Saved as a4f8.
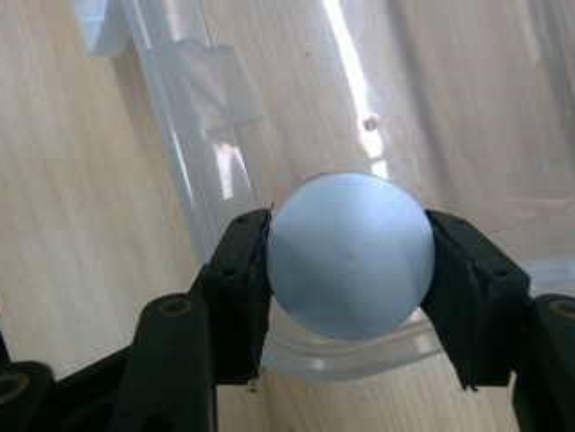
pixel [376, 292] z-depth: 9 cm
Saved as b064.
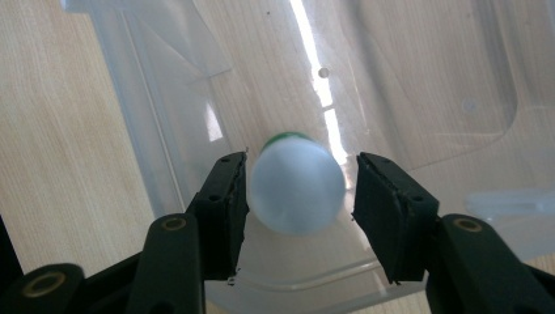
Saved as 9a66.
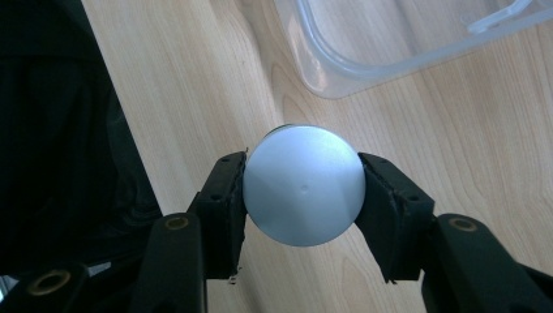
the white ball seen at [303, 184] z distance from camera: 9 cm
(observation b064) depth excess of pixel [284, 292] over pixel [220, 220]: 11 cm
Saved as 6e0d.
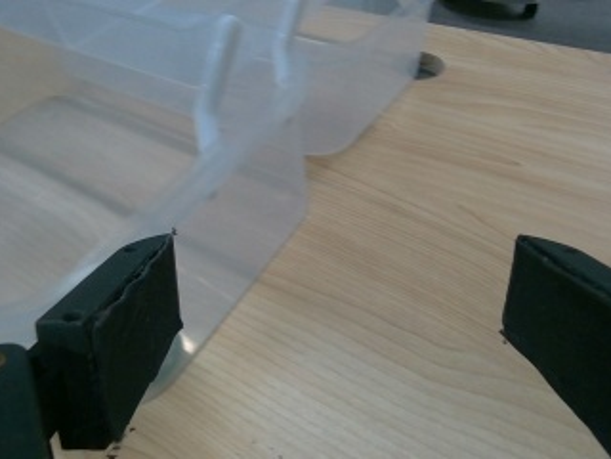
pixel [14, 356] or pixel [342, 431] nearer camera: pixel [14, 356]
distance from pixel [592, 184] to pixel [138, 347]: 30 cm
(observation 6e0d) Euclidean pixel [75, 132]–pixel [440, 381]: 35 cm
